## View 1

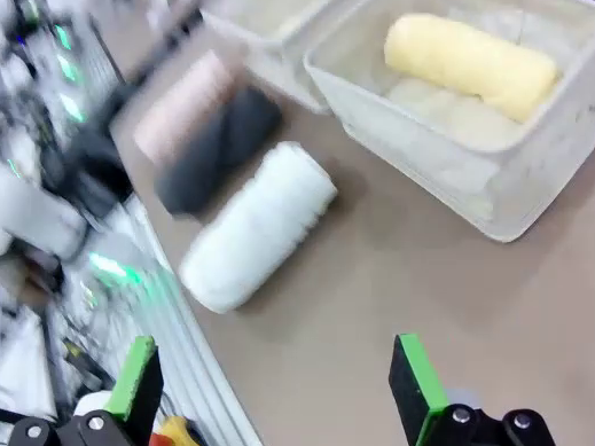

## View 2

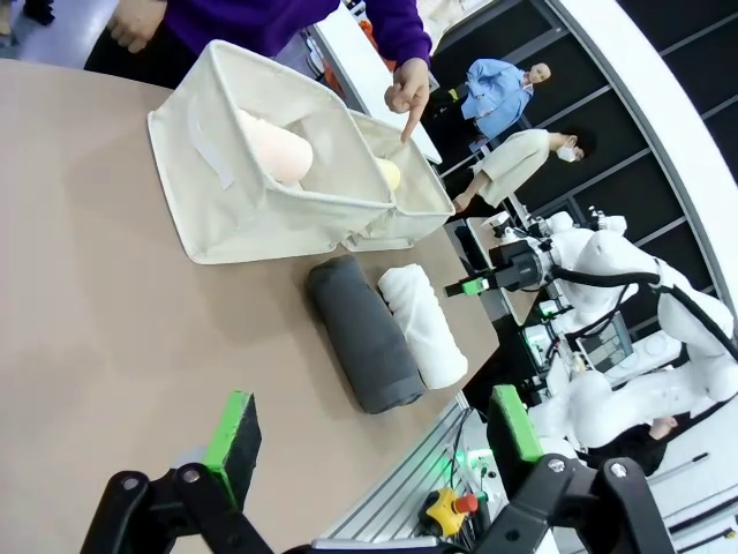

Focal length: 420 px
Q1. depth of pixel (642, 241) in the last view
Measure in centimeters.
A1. 350.3 cm

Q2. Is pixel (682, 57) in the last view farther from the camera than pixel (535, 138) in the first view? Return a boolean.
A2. True

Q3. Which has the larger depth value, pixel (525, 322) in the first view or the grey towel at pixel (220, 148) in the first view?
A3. The grey towel at pixel (220, 148) in the first view

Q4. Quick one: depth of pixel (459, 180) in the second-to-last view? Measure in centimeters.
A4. 33.5 cm

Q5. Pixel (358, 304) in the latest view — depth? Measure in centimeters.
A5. 51.4 cm

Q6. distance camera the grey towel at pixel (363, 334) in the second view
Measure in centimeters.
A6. 50.9 cm

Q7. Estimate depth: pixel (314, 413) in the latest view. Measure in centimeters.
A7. 46.1 cm

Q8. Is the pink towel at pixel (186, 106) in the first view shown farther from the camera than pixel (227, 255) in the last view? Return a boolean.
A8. True

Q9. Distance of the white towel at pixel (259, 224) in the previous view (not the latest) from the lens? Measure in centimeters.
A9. 45.6 cm

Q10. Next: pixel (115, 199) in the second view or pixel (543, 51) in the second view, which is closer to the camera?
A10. Pixel (115, 199) in the second view

